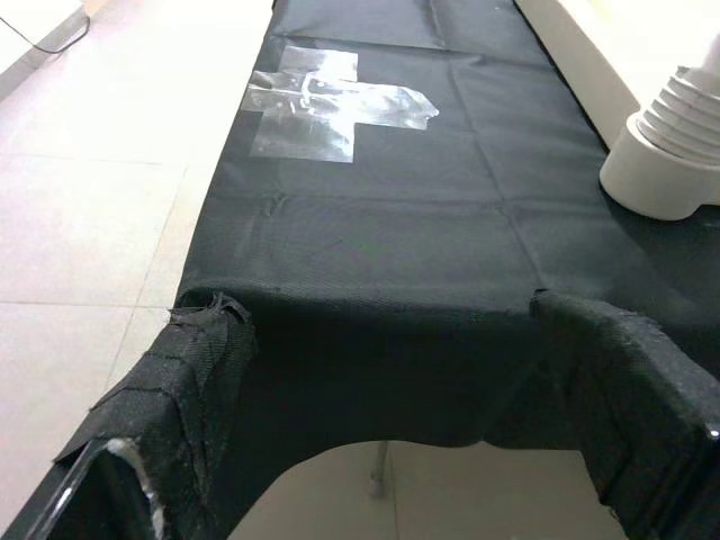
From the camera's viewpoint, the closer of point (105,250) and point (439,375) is point (439,375).
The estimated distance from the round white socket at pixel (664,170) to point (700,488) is 10 inches.
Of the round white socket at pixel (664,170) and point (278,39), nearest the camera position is the round white socket at pixel (664,170).
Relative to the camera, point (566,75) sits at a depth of 15 inches.
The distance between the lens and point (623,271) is 10 inches.
